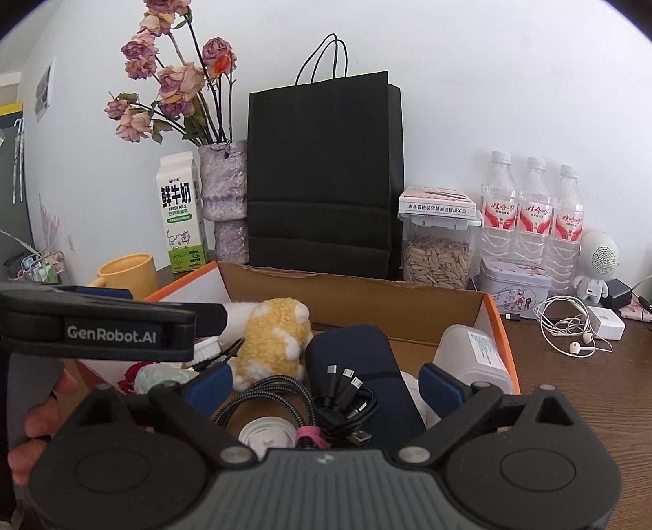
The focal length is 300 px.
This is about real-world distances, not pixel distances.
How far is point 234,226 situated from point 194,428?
53.1 centimetres

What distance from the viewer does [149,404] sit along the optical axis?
7.8cm

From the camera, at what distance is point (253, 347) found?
0.794ft

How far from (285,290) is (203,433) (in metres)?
0.293

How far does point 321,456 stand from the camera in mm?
55

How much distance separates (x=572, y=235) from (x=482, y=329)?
293 mm

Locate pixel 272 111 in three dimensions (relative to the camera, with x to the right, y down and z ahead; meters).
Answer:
(-0.091, -0.303, 0.429)

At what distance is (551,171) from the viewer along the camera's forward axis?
0.367 meters

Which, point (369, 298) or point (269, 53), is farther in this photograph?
point (269, 53)

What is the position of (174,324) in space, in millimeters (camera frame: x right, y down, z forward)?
(-55, 11, 100)

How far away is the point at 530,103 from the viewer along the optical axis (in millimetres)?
341

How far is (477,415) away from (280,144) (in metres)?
0.479

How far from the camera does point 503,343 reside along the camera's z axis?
0.633 feet

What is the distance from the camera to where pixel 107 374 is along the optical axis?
0.217 meters

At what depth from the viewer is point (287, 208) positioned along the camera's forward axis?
0.481 metres

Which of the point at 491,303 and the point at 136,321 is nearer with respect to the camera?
the point at 136,321

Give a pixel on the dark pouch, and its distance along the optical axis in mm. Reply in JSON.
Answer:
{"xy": [357, 367], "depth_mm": 226}

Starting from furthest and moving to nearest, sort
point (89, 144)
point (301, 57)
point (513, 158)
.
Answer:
point (89, 144), point (301, 57), point (513, 158)
